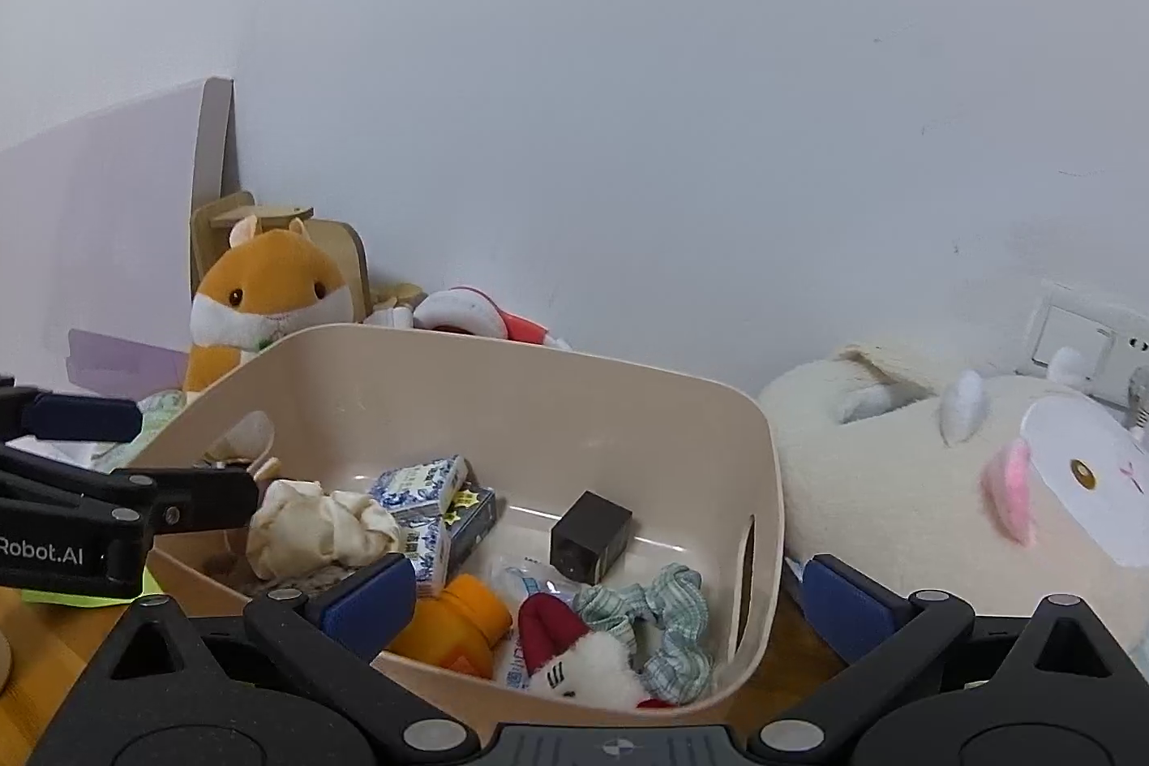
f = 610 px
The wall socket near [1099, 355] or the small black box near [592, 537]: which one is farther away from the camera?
the wall socket
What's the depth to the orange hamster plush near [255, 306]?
33.2 cm
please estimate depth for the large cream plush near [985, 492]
23.7 cm
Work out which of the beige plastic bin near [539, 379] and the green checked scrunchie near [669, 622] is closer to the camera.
the green checked scrunchie
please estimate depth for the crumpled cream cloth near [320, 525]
25.4 cm
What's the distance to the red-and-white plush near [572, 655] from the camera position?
25.1 cm
